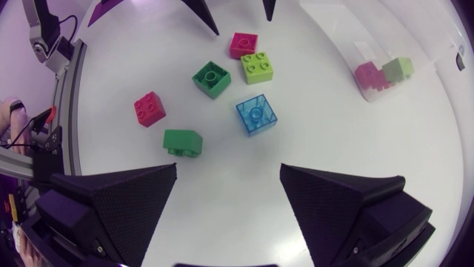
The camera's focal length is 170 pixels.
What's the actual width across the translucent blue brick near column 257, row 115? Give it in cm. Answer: roughly 3.1cm
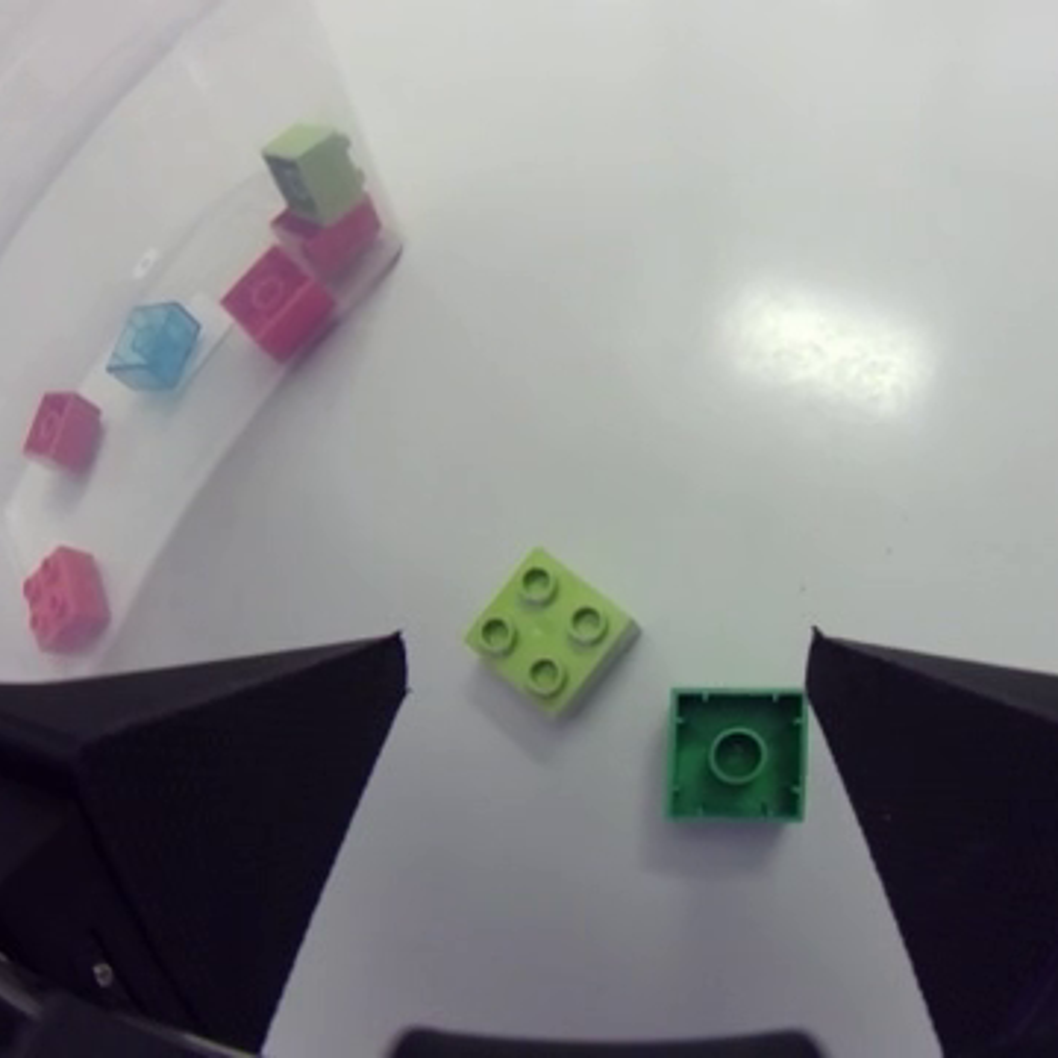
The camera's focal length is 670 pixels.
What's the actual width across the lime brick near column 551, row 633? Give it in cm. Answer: roughly 3.3cm
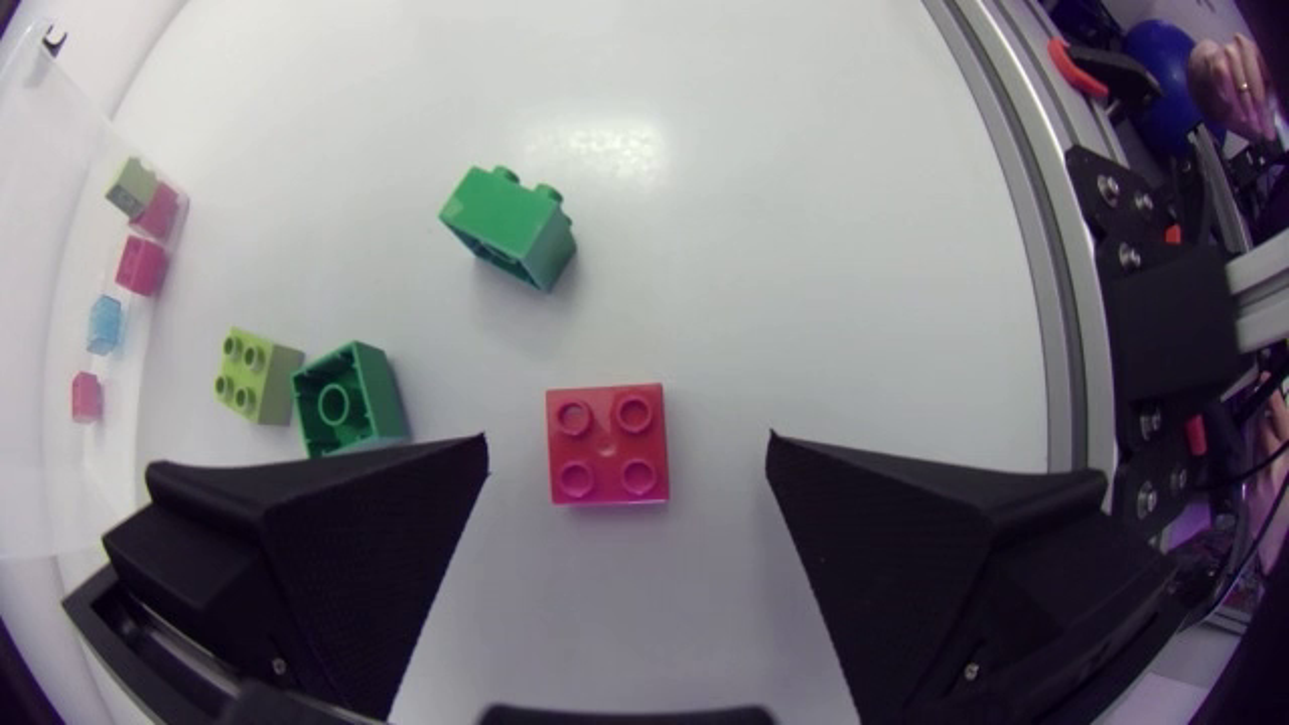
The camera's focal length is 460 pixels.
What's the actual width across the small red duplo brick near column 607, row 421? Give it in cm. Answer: roughly 3.1cm
